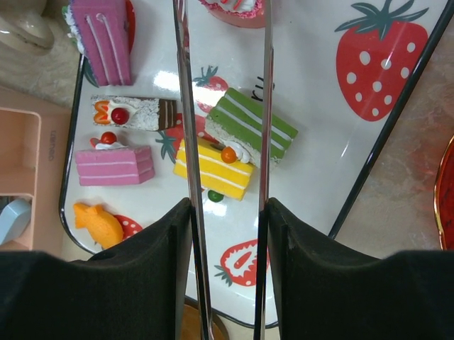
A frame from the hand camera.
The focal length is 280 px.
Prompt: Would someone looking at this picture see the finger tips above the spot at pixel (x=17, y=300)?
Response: yes

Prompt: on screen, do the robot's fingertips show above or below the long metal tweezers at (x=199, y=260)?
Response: above

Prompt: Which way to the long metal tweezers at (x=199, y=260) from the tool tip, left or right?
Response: left

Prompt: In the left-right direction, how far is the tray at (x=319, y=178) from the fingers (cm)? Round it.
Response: 8 cm right

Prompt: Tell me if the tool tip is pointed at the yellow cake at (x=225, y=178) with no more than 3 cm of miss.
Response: no

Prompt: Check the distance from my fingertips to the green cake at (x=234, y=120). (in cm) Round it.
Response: 8 cm

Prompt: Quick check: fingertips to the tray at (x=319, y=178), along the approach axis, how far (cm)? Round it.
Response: 6 cm

